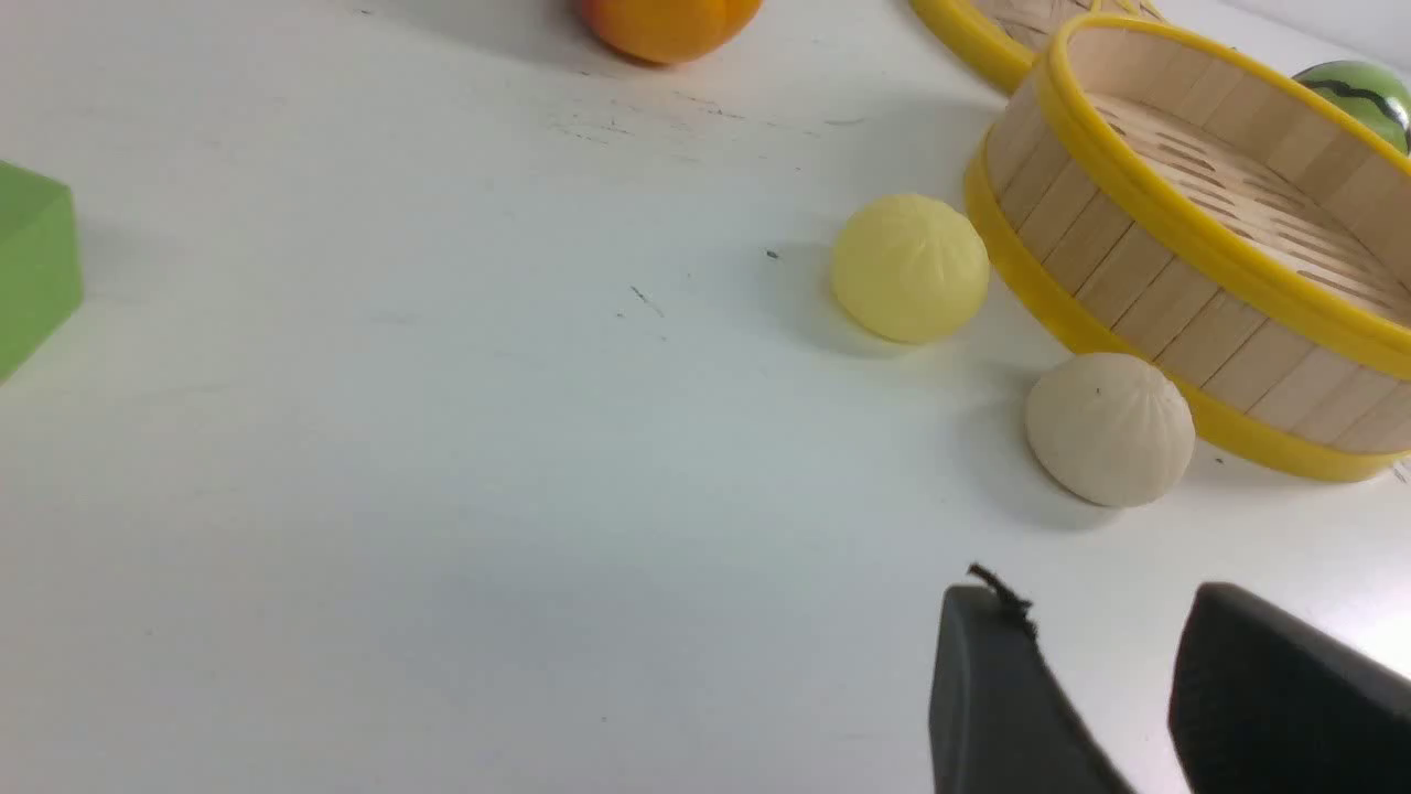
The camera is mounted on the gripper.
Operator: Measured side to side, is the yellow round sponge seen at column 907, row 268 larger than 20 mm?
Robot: Yes.
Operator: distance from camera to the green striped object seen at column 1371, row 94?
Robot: 513 mm.
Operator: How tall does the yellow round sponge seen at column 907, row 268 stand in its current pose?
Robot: 40 mm.
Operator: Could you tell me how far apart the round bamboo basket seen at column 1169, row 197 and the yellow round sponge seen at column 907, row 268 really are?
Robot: 101 mm.
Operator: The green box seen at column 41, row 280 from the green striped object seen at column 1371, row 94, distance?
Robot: 584 mm.
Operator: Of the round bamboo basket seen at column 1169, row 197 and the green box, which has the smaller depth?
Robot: The green box.
